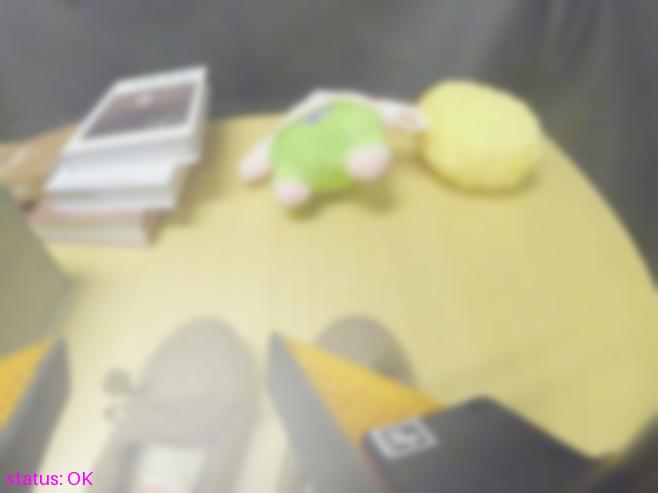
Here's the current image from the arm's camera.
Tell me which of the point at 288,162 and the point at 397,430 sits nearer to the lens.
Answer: It's the point at 397,430.
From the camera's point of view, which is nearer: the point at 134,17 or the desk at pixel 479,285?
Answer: The desk at pixel 479,285 sits closer.
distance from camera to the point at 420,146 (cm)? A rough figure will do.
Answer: It's 51 cm away.
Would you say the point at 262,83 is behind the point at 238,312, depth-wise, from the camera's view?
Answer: Yes.
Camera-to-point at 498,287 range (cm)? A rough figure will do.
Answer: That's 38 cm.
